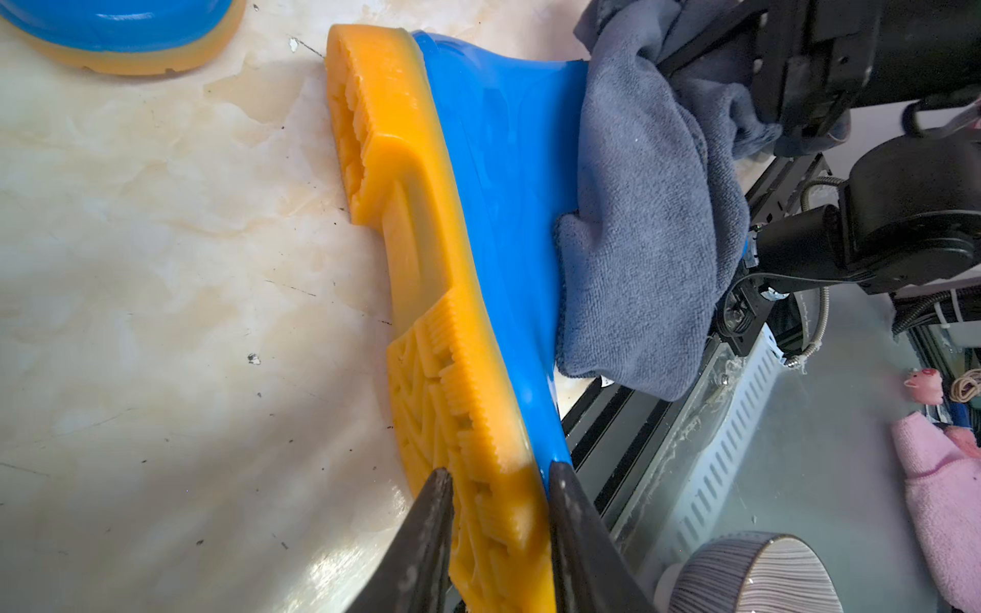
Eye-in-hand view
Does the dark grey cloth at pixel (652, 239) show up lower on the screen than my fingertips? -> no
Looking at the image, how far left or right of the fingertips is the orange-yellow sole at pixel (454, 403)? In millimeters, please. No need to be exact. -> 12 mm left
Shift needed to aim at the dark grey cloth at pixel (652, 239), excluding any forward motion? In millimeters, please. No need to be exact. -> 77 mm right; 35 mm up
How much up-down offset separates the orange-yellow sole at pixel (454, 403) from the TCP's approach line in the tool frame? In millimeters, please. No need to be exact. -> 15 mm up
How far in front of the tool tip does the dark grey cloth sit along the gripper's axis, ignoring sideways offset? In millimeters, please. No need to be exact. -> 99 mm
